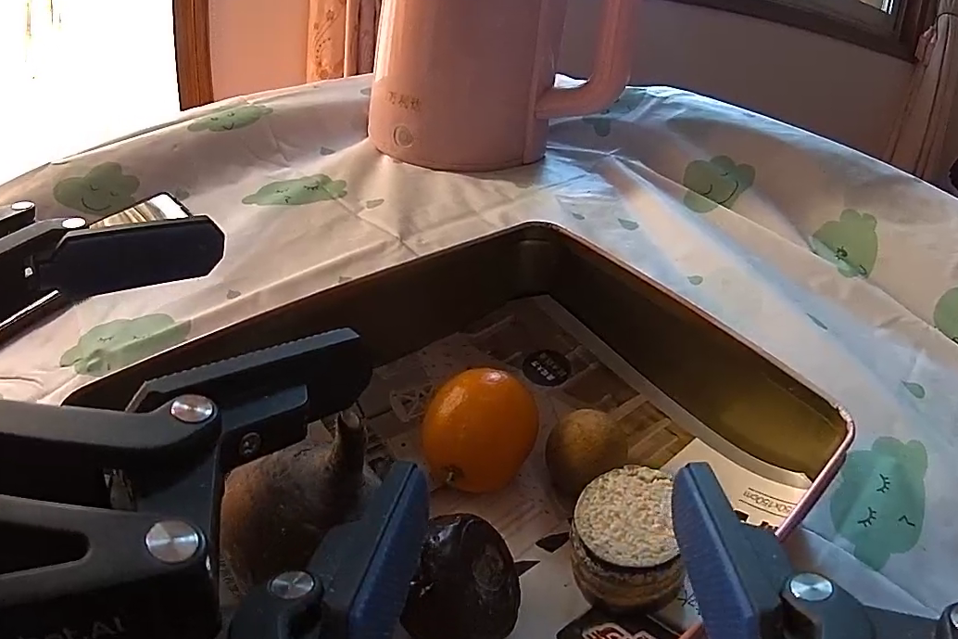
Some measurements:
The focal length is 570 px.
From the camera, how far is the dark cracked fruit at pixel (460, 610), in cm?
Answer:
Approximately 12.1 cm
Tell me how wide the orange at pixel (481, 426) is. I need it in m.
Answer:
Approximately 0.034 m
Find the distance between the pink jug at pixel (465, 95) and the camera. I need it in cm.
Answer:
Approximately 35.3 cm
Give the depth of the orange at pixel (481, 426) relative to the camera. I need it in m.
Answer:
Approximately 0.162 m
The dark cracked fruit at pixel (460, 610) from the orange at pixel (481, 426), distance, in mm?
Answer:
Approximately 56 mm
